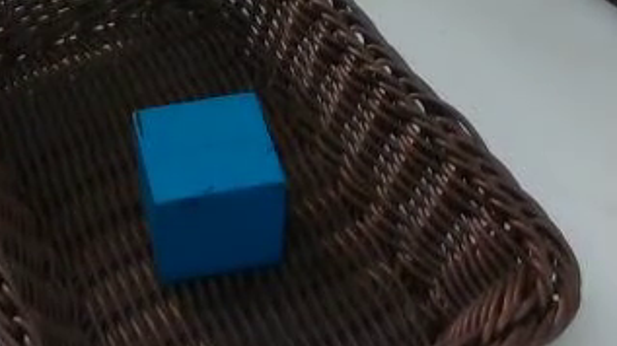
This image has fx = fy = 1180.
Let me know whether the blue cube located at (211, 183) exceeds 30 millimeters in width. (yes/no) yes
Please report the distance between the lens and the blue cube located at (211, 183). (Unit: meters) 0.441 meters
